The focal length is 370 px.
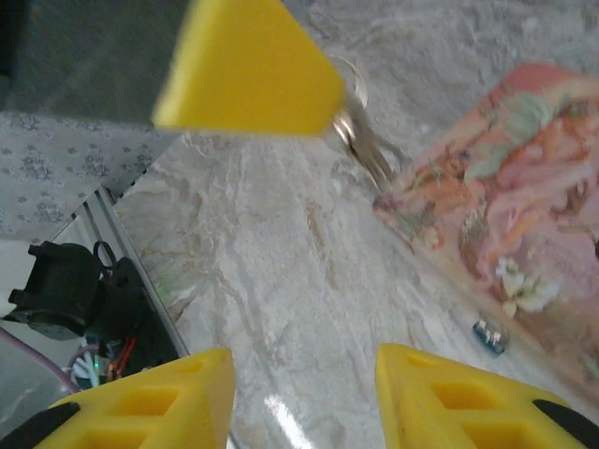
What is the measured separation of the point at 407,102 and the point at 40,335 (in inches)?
24.19

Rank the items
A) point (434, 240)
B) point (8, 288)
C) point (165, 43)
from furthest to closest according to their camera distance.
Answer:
1. point (8, 288)
2. point (434, 240)
3. point (165, 43)

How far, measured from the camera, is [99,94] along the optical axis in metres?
0.070

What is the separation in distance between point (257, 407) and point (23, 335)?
17.50 inches

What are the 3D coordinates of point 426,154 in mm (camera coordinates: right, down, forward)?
(99, -55, 287)

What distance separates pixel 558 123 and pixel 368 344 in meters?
0.226

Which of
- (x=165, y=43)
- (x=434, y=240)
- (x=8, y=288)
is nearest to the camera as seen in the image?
(x=165, y=43)

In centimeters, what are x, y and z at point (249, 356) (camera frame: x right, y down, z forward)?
(-5.2, 13.5, 37.2)

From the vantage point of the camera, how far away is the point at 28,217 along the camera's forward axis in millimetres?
626

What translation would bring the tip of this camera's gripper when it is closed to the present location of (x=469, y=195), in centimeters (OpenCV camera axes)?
(11.8, -5.6, 16.5)

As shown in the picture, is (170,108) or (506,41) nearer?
(170,108)

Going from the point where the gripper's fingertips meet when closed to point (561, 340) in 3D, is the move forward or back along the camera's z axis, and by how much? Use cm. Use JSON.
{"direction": "forward", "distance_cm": 10.4}

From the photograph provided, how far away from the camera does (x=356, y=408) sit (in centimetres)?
30.5

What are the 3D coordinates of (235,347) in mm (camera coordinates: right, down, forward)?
(-69, 129, 385)

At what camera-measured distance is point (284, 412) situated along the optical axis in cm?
33.0

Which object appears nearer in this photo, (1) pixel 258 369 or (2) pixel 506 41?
(1) pixel 258 369

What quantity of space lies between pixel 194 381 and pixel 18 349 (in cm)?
64.5

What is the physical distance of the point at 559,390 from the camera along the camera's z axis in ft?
0.829

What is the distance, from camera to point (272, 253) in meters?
0.422

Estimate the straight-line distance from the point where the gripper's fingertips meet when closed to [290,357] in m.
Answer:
0.276

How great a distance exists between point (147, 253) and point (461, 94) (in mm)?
456

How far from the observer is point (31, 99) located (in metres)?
0.072

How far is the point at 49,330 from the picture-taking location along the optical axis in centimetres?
36.5

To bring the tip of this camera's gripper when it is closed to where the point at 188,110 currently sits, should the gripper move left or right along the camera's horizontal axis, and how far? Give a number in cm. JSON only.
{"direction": "left", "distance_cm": 2.2}

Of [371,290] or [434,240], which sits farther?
[371,290]

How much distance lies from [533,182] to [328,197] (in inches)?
8.60

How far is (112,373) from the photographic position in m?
0.421
